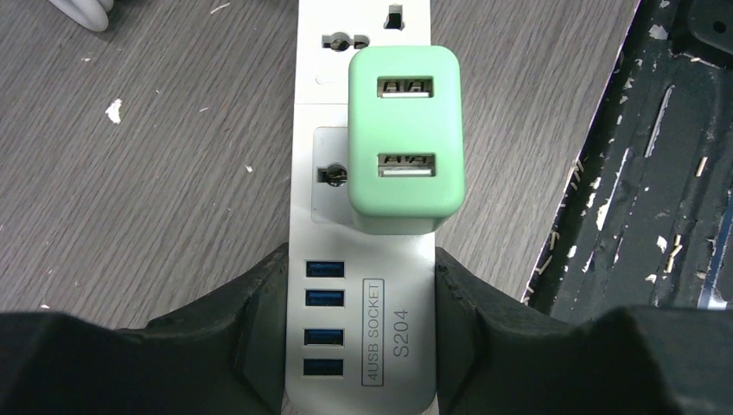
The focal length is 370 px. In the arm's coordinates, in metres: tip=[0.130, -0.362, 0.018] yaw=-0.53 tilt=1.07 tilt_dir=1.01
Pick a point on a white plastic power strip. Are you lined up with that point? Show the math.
White plastic power strip: at (385, 316)
Spot straight below the gripper: (360, 254)
Gap right in the image ~ 0.007 m
Gap up in the image ~ -0.022 m
Image right, in the arm's axes = (cos(yaw), sin(yaw)) = (cos(-0.53), sin(-0.53)) = (0.863, -0.506)
Image up, in the arm's axes = (-sin(yaw), cos(yaw)) = (0.506, 0.863)
Move = gap right * image right + gap up * image up = 0.007 * (0.863, -0.506) + (-0.022) * (0.506, 0.863) = (-0.005, -0.023) m
Goal = tip + move = (0.130, -0.362) + (-0.005, -0.023) = (0.125, -0.385) m
Distance to move = sqrt((-0.005)**2 + (-0.023)**2) = 0.024 m
Lined up (within 0.02 m)? 0.024 >= 0.02, so no
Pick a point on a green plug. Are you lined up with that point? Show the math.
Green plug: at (405, 121)
Spot straight below the gripper: (360, 254)
Gap right in the image ~ 0.007 m
Gap up in the image ~ 0.024 m
Image right, in the arm's axes = (cos(yaw), sin(yaw)) = (cos(-0.53), sin(-0.53)) = (0.863, -0.506)
Image up, in the arm's axes = (-sin(yaw), cos(yaw)) = (0.506, 0.863)
Move = gap right * image right + gap up * image up = 0.007 * (0.863, -0.506) + 0.024 * (0.506, 0.863) = (0.018, 0.017) m
Goal = tip + move = (0.130, -0.362) + (0.018, 0.017) = (0.148, -0.345) m
Distance to move = sqrt(0.018**2 + 0.017**2) = 0.025 m
Lined up (within 0.02 m)? 0.025 >= 0.02, so no
